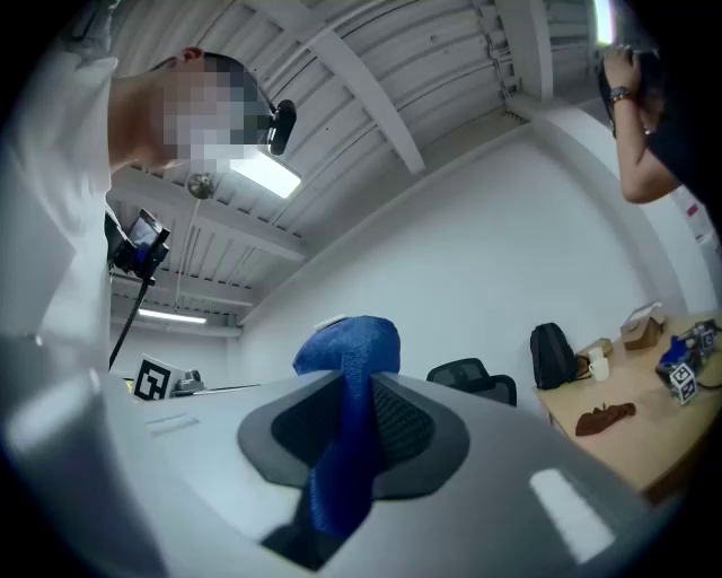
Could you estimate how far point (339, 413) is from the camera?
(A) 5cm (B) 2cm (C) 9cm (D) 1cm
C

